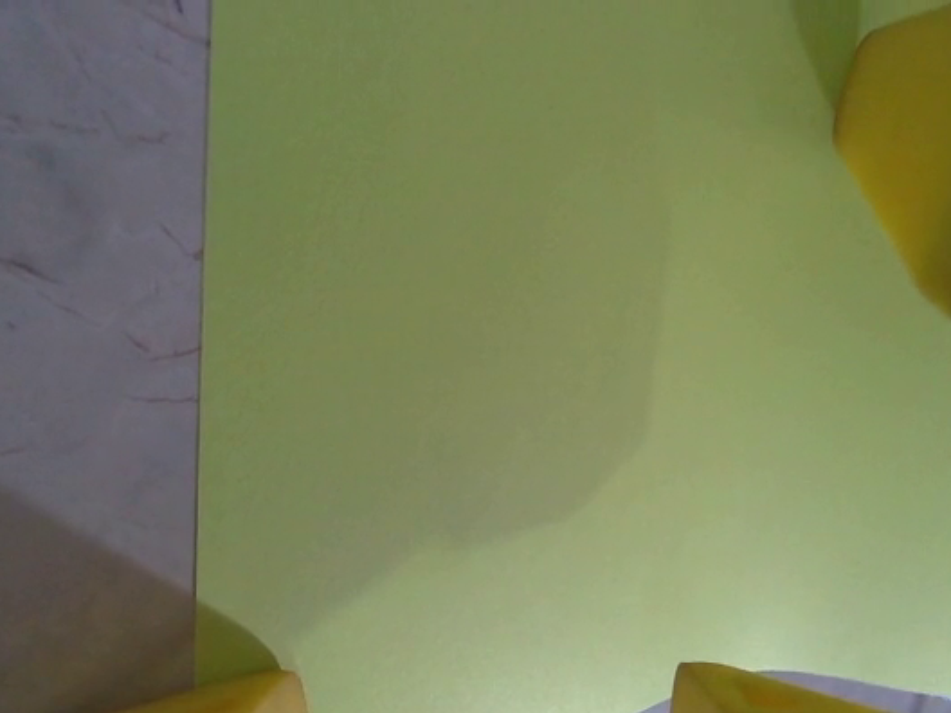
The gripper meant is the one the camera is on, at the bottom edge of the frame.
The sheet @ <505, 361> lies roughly 1.8 in from the fingertips.
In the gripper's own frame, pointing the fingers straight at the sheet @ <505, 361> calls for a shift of 0.1 in right and 1.6 in up.
